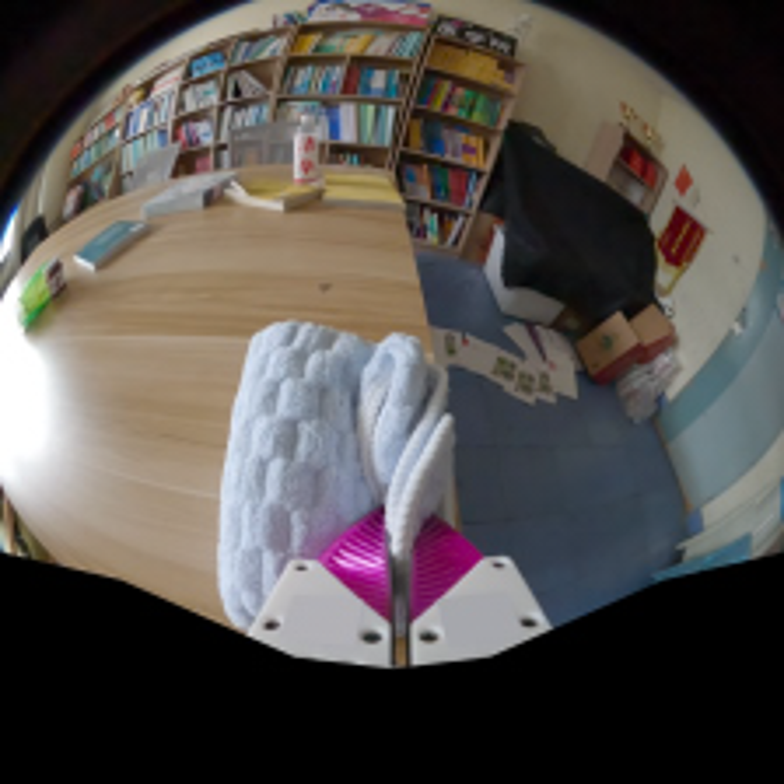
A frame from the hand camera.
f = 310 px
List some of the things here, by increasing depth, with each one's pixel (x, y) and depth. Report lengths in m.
white bottle: [306, 138], 0.497 m
open book: [260, 194], 0.525 m
open book: [341, 187], 0.617 m
cardboard box: [610, 348], 1.392 m
black cloth: [568, 236], 1.401 m
wooden bookshelf: [365, 152], 1.540 m

